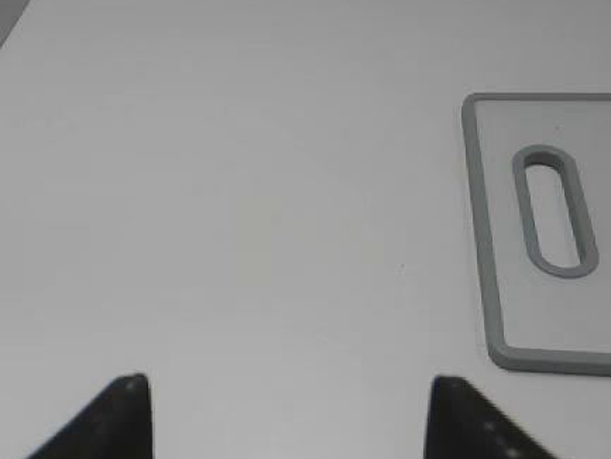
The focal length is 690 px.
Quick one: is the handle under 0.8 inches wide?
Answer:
No.
